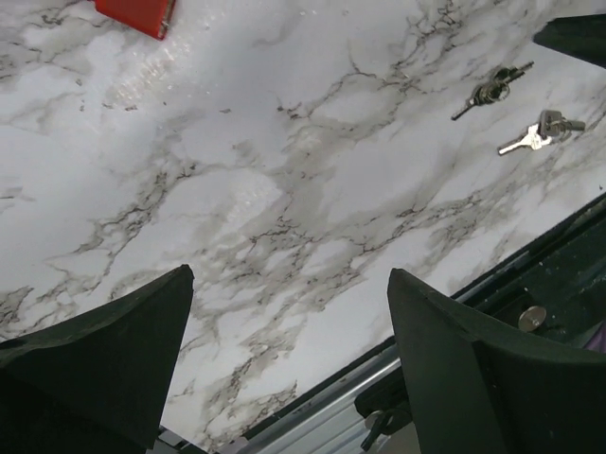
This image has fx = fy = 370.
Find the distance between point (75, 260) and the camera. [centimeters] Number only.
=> 24.7
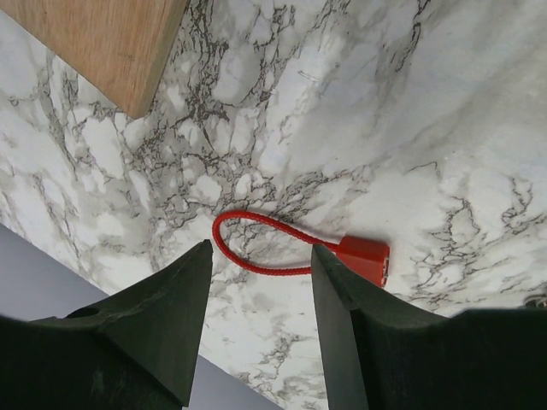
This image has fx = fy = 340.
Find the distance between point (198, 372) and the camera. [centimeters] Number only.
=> 48.5
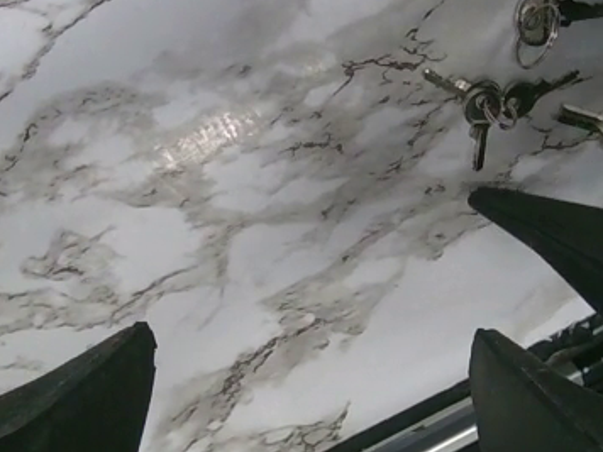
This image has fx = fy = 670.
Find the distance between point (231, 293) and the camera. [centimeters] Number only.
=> 26.4
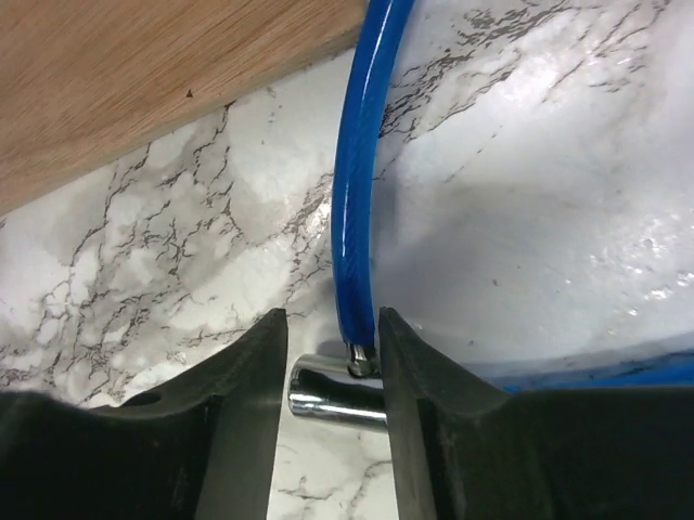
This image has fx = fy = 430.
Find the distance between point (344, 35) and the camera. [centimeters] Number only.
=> 12.8
